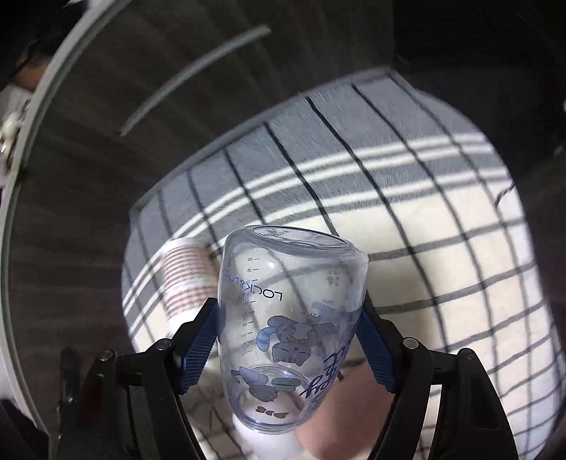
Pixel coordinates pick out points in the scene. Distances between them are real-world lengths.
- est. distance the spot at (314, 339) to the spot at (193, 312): 13 cm
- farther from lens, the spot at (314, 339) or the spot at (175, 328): The spot at (175, 328)
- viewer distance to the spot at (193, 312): 16 cm
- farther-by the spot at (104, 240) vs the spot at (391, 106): 53 cm
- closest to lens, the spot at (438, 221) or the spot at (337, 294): The spot at (337, 294)
